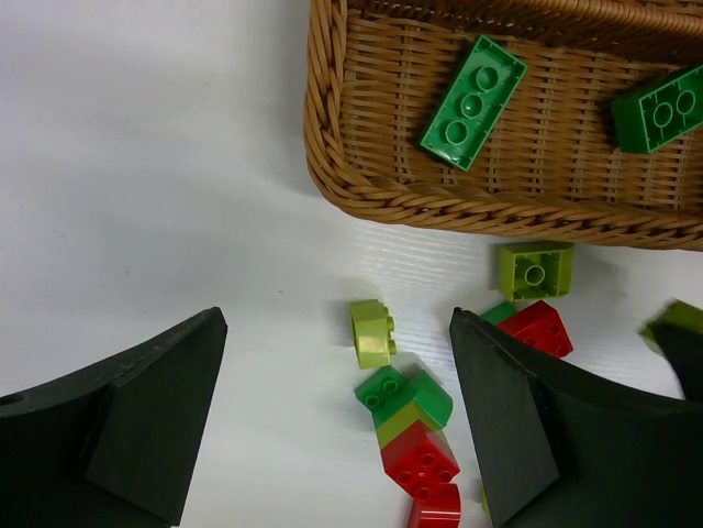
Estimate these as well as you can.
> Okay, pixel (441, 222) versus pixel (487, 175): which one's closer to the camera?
pixel (441, 222)
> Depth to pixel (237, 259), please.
26.3 centimetres
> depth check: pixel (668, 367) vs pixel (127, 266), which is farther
pixel (668, 367)
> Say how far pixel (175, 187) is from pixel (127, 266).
5.7 centimetres
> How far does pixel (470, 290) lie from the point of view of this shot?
28.6 centimetres
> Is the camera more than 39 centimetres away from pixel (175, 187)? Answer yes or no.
no
